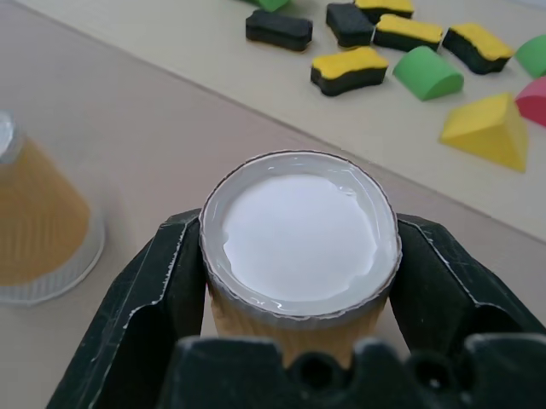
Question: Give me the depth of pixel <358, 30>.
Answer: Approx. 0.345 meters.

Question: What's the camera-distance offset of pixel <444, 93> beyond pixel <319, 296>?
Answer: Approx. 0.236 meters.

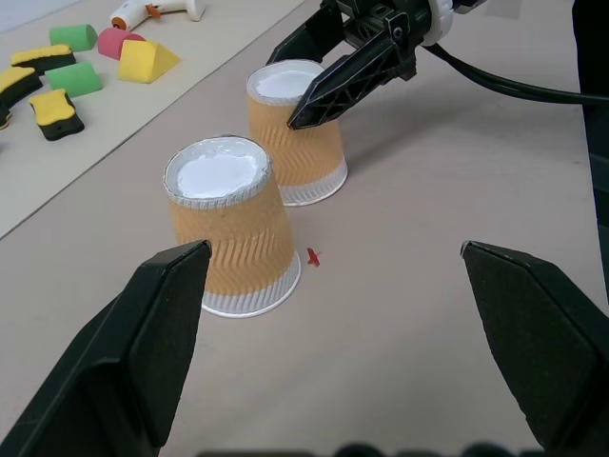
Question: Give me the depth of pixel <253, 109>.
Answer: Approx. 0.238 meters.

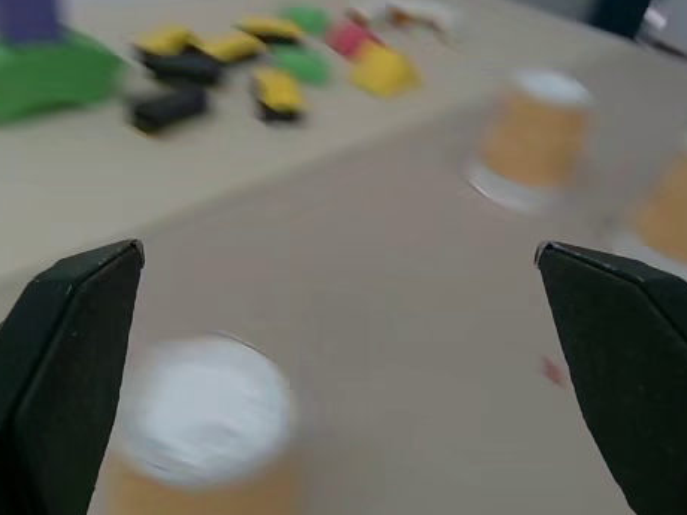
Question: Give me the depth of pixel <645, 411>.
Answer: Approx. 0.079 meters.

